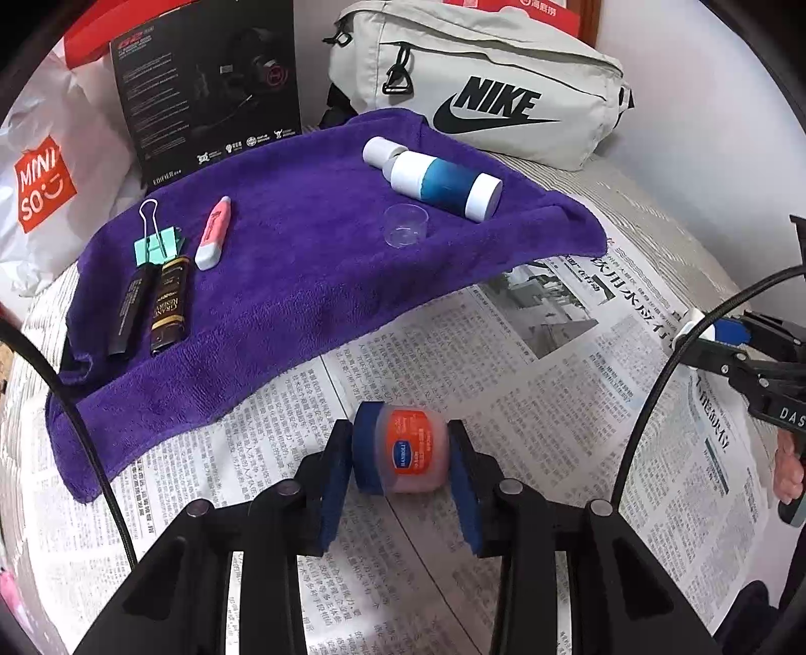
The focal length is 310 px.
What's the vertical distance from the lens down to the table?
12.6 cm
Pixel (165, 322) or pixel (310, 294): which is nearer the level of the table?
pixel (165, 322)
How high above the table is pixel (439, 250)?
3.6 cm
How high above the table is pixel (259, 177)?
2.1 cm
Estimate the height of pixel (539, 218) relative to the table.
3.7 cm
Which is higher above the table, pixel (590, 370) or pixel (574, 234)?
pixel (574, 234)
